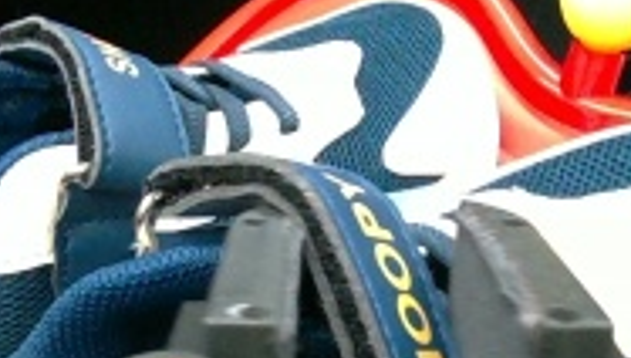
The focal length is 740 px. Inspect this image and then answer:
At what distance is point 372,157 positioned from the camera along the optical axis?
0.613 feet

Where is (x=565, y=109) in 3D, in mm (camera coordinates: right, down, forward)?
(75, -21, 224)

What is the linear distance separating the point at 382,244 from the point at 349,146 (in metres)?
0.090

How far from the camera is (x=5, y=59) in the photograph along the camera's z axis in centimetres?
16.4

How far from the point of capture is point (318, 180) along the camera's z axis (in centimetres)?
10.3

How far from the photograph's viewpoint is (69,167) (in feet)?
0.440

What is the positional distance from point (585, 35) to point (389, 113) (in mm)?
66

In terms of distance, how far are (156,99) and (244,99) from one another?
1.20 inches

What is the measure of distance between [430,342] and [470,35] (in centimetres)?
13.5

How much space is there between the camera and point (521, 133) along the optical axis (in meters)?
0.225

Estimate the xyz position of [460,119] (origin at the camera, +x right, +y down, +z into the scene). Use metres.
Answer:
(0.039, -0.016, 0.199)

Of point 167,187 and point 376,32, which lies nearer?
point 167,187

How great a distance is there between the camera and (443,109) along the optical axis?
0.196 m

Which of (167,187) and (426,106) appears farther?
(426,106)

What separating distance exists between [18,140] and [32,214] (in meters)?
0.045

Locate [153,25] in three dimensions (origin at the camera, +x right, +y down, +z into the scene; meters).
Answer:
(-0.276, -0.261, 1.255)

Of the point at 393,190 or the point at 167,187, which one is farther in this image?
the point at 393,190

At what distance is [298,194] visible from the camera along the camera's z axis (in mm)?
99

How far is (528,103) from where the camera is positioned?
0.231 m

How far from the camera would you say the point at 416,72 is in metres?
0.197
